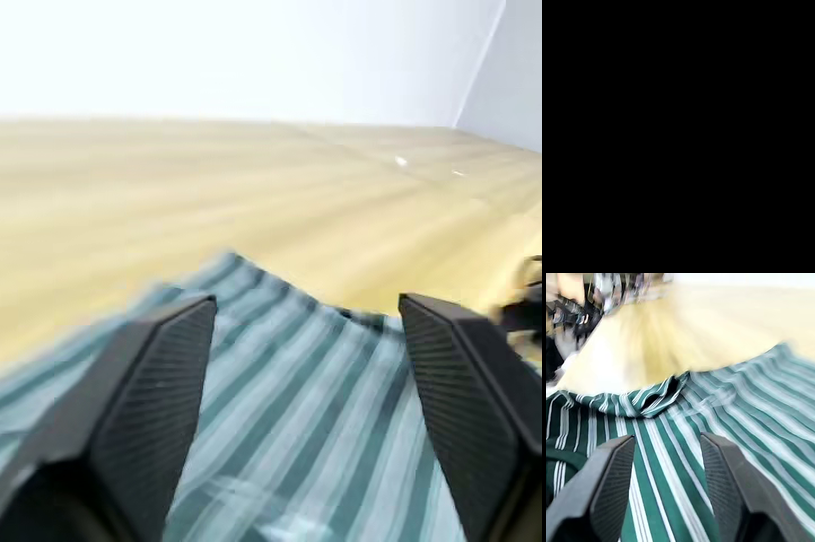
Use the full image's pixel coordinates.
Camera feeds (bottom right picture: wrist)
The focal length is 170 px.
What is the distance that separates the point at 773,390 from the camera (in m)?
0.232

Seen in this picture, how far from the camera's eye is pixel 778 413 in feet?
0.657

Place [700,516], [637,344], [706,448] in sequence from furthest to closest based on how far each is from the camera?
[637,344]
[700,516]
[706,448]

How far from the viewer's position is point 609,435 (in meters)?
0.204

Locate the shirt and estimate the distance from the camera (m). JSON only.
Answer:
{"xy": [763, 425], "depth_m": 0.190}

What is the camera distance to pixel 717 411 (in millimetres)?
214

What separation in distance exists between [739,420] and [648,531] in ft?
0.472

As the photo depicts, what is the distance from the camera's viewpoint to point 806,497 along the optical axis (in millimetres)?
131

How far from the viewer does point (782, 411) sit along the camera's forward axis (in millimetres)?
201

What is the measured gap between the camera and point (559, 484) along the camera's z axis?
152 millimetres

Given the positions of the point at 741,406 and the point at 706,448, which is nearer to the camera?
the point at 706,448

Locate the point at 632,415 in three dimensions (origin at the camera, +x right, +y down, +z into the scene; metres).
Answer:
(-0.064, 0.010, 0.221)

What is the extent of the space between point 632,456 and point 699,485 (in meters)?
0.081

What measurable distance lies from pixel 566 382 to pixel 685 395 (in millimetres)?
253

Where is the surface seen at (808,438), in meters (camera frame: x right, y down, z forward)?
(0.122, 0.030, 0.167)

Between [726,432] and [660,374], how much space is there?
0.184 m

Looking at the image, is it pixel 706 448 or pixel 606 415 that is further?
pixel 606 415

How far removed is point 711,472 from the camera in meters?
0.081
